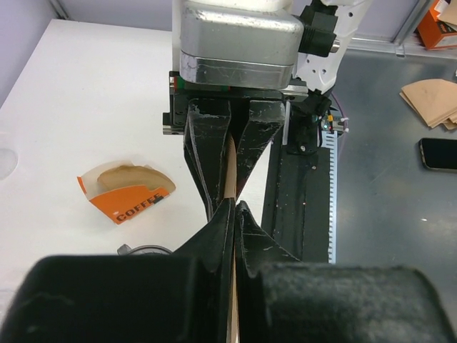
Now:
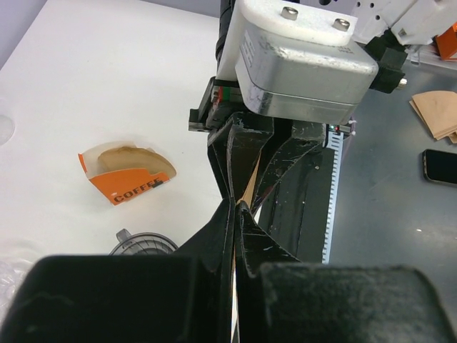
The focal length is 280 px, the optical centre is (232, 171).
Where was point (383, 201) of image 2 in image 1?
[385, 194]
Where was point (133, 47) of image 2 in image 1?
[124, 71]
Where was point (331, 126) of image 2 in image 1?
[323, 125]
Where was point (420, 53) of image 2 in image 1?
[405, 46]
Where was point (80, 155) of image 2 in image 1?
[79, 178]
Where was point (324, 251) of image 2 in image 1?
[330, 250]
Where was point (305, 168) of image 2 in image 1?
[302, 169]
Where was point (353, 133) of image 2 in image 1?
[347, 130]
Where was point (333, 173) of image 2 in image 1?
[331, 171]
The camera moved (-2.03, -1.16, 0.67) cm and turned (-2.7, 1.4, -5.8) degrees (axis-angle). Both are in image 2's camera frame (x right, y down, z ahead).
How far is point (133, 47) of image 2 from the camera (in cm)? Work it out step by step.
Same point in image 1: (124, 71)
Lens distortion: small
Corrected for the turn = (124, 71) rotated by (2.7, -1.4, 5.8) degrees = (126, 44)
Disparity in x = 126 - 133 = -7 px, too small to triangulate
Estimated depth ≈ 73.4 cm
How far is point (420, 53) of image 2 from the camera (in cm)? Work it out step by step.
Same point in image 1: (405, 46)
Lens distortion: small
Corrected for the turn = (405, 46) rotated by (2.7, -1.4, 5.8) degrees = (412, 50)
Disparity in x = 412 - 420 = -8 px, too small to triangulate
Estimated depth ≈ 77.1 cm
